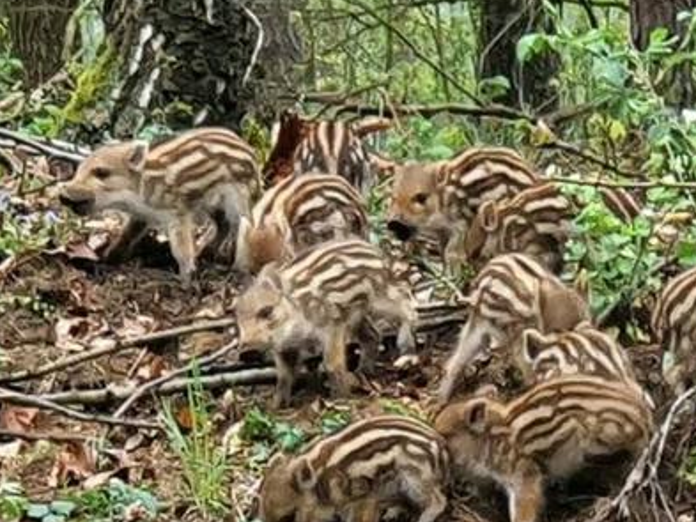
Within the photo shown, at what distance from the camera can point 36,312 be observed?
290 inches

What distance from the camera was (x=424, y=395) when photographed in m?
6.83

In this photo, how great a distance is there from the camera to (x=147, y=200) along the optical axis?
7729 mm

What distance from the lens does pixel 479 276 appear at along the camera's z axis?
6.96 m

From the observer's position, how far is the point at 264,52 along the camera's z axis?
10972 millimetres

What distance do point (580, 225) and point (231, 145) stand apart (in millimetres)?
1838

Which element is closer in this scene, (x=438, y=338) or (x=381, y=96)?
(x=438, y=338)

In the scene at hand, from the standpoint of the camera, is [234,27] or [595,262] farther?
[234,27]

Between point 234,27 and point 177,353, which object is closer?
point 177,353

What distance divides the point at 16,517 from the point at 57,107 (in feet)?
13.6

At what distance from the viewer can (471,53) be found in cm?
1674

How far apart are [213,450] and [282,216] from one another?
5.17 ft

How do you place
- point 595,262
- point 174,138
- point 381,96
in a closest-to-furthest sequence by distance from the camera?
1. point 595,262
2. point 174,138
3. point 381,96

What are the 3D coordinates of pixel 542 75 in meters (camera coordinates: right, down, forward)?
(1.51, -1.45, 13.96)

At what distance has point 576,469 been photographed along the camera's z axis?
5.68m

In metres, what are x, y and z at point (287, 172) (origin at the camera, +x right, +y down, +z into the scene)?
(-0.29, -0.43, 8.63)

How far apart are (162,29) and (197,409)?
8.86 ft

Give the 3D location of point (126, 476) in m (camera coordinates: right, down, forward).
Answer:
(-0.77, 0.75, 6.22)

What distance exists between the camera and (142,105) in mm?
8662

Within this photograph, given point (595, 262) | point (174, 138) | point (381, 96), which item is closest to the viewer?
point (595, 262)

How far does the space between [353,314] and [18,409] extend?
1.31 metres

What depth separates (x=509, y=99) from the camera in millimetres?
13735

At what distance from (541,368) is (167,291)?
6.71 feet
